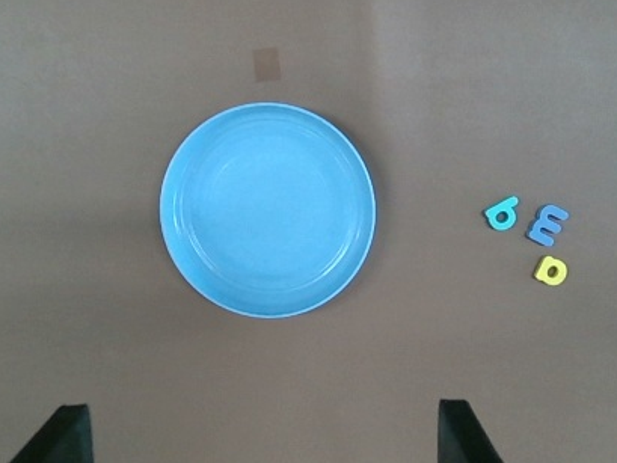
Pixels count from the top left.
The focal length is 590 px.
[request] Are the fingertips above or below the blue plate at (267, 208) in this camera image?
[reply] below
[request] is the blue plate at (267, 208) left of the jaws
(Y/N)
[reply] Y
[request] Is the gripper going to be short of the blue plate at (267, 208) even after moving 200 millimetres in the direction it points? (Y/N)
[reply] Y
